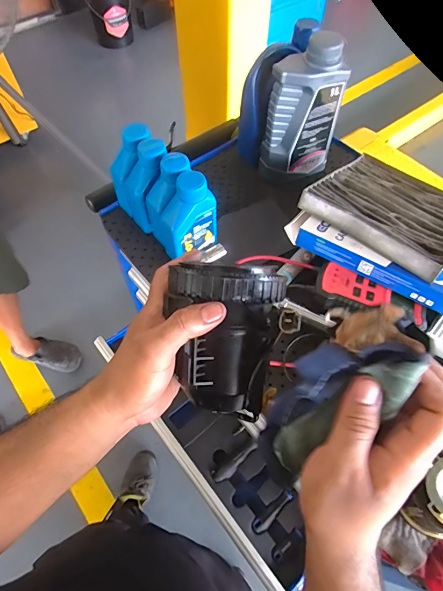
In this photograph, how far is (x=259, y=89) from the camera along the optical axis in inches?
24.65

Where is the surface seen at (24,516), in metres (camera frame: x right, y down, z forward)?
(-0.155, 0.174, 0.298)

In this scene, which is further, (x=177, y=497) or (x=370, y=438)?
(x=177, y=497)

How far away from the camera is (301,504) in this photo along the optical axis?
0.255 metres

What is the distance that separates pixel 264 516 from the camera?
69.1cm

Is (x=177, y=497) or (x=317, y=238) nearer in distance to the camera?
(x=317, y=238)

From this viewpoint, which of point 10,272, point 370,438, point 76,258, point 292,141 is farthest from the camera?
point 76,258

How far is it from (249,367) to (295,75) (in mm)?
465

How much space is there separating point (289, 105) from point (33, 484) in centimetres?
59.1

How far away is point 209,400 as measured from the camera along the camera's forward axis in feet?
1.010

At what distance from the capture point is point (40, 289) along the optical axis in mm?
1888

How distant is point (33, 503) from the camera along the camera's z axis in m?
0.294

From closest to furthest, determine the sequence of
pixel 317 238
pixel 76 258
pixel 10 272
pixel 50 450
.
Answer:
pixel 50 450 → pixel 317 238 → pixel 10 272 → pixel 76 258

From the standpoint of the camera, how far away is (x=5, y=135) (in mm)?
2173

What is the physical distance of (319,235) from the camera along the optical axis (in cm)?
54.6

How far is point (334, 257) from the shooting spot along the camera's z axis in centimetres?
54.3

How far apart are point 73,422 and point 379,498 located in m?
0.214

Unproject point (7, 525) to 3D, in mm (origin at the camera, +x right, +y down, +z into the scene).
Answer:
(-164, 176, 291)

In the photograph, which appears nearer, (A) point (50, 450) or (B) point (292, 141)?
(A) point (50, 450)

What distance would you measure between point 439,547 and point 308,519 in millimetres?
253

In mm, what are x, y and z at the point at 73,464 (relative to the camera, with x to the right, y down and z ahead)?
(-115, 130, 293)

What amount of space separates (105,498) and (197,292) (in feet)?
4.027

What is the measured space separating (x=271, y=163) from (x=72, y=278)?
152.5 cm
